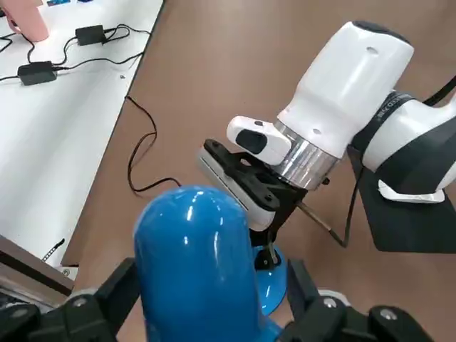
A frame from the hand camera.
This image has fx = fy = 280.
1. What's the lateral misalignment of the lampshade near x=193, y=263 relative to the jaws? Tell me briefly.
For the lampshade near x=193, y=263: 0.7cm left.
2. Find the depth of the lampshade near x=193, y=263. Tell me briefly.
12.3cm, roughly.
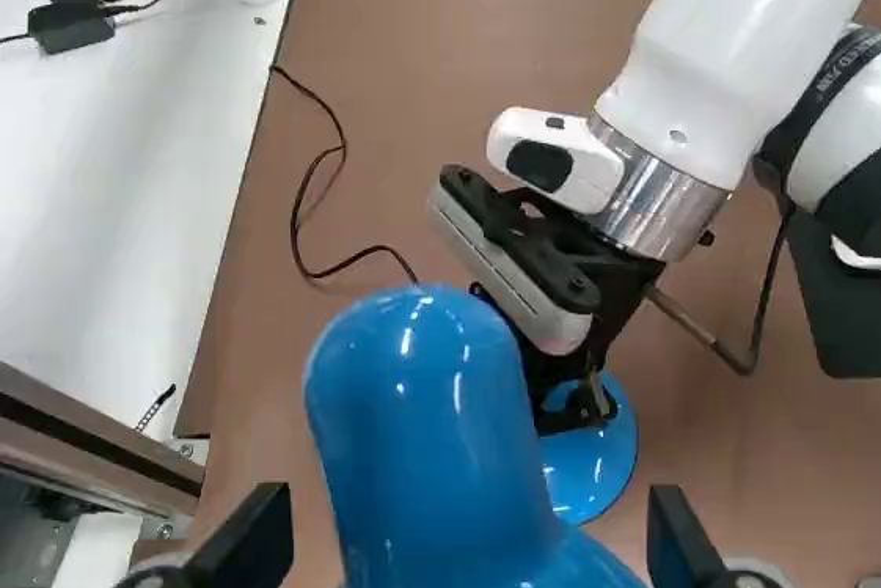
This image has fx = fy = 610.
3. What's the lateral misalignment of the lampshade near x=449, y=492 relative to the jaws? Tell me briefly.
For the lampshade near x=449, y=492: 0.4cm left.
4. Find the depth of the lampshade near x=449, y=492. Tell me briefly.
13.8cm, roughly.
